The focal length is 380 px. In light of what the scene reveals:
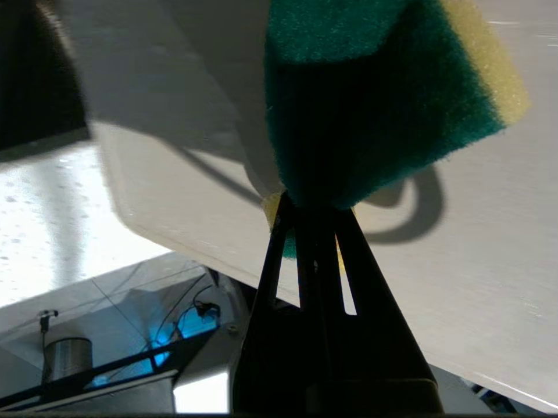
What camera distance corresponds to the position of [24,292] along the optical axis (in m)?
0.24

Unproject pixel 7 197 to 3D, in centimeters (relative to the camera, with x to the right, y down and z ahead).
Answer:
(-13.9, -0.6, 19.1)

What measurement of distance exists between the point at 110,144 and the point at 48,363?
1755 millimetres

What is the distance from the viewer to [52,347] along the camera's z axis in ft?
5.13

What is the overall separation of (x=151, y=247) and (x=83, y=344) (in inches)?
64.83

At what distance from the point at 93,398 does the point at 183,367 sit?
7.8 cm

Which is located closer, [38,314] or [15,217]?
[15,217]

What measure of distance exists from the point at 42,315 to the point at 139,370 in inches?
55.41

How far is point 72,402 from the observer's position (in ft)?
1.03

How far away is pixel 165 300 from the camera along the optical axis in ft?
5.46

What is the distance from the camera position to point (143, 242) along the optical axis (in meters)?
0.25

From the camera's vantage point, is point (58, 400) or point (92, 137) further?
point (58, 400)

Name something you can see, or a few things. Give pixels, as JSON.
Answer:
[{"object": "sponge", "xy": [371, 104]}, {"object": "board", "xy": [487, 262]}]

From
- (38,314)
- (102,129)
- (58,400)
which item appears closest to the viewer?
(102,129)

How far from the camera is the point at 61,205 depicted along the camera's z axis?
0.20 metres

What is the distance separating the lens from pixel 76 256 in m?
0.24

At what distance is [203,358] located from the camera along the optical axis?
362 millimetres

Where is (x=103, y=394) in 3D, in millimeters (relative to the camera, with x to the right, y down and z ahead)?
(-153, 162, 324)
